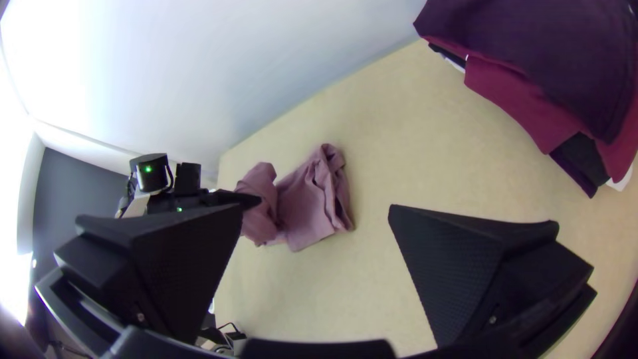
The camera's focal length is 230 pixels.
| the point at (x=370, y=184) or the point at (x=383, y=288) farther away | the point at (x=370, y=184) |
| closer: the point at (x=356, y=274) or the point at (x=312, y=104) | the point at (x=356, y=274) |
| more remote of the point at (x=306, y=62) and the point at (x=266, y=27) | the point at (x=306, y=62) |
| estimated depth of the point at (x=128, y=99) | 55.4 centimetres |
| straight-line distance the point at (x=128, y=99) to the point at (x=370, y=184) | 78.7 centimetres |
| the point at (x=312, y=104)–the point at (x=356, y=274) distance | 38.4 centimetres |
